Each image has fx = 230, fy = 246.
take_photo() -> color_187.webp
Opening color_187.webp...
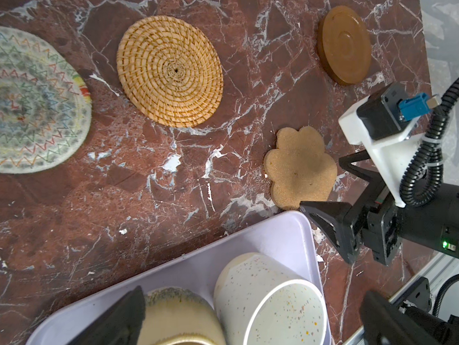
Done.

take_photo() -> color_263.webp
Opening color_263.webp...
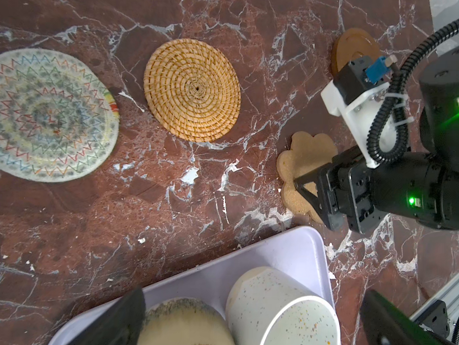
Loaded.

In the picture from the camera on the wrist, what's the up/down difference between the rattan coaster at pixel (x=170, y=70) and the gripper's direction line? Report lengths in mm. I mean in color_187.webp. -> 73 mm up.
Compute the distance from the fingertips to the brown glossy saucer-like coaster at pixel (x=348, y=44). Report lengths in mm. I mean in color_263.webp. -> The fingertips are 379 mm from the brown glossy saucer-like coaster at pixel (x=348, y=44).
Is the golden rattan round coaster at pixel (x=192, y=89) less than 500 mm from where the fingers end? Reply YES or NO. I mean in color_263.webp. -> YES
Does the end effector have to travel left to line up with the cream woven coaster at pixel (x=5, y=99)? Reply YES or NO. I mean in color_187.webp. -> YES
